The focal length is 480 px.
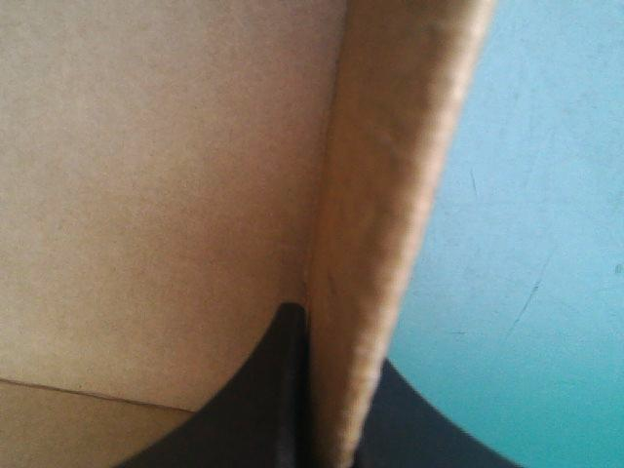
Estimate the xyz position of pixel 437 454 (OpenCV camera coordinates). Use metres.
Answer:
(0.016, 0.031, 0.062)

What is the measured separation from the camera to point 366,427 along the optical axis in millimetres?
69

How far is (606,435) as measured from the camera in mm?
215

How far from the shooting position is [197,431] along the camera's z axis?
0.220 ft

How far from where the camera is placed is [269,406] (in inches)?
2.93

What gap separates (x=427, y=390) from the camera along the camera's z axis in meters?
0.206

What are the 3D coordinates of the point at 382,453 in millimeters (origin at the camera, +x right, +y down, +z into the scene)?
(9, 31, 62)

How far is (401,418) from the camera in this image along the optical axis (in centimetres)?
7.2

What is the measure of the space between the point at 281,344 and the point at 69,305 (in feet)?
0.394

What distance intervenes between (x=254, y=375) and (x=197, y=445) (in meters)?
0.022

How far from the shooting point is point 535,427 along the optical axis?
0.212 meters

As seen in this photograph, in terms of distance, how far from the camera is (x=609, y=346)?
0.680 ft

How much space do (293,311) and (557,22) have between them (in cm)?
15.0

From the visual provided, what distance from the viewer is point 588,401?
8.32 inches

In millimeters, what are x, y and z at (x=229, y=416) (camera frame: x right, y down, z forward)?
(-12, 30, 71)

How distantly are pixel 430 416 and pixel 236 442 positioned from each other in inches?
1.15
